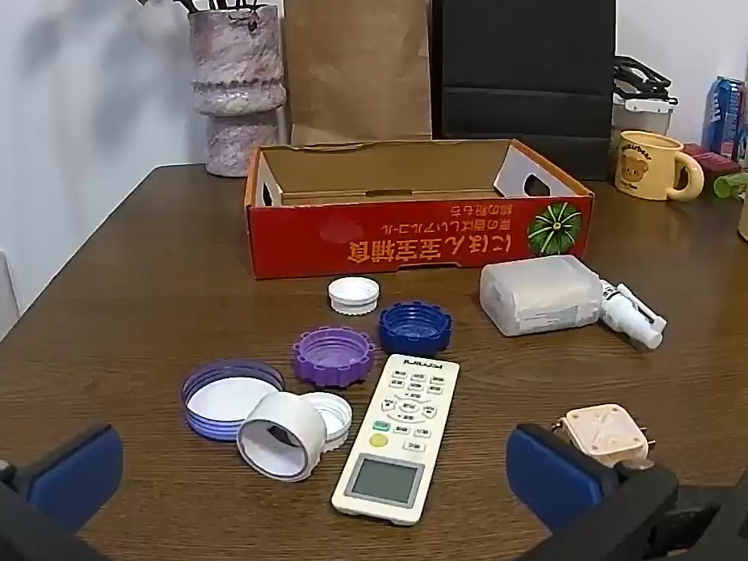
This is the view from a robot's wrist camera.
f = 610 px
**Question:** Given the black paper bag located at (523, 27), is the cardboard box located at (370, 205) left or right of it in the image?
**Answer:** left

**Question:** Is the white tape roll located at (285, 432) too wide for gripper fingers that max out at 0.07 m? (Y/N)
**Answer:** N

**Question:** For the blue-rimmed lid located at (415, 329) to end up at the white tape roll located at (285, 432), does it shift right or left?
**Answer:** left

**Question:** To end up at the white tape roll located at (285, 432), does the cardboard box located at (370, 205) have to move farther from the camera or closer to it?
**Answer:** closer

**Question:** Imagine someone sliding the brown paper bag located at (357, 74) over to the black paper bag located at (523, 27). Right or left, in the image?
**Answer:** right

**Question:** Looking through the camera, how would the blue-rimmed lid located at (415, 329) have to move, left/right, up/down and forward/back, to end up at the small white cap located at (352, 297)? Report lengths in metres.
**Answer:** left: 0.043; up: 0.022; forward: 0.047

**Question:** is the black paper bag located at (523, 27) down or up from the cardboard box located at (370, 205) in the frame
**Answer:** up

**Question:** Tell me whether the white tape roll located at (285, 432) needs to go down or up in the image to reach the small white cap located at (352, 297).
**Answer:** up

